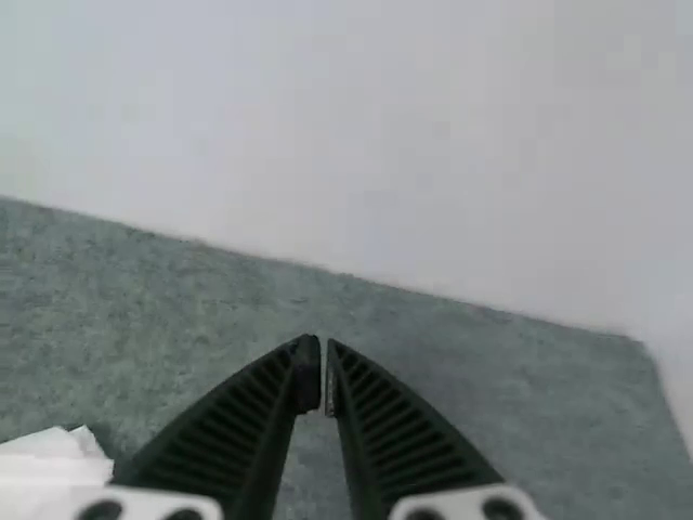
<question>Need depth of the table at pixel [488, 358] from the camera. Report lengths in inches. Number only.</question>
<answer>18</answer>
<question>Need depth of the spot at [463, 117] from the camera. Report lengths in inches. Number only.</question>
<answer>14</answer>
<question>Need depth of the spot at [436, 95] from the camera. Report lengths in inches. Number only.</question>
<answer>14</answer>
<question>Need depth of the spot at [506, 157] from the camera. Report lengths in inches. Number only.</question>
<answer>15</answer>
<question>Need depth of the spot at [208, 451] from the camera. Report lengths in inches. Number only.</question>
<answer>3</answer>
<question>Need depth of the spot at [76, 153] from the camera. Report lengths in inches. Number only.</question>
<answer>15</answer>
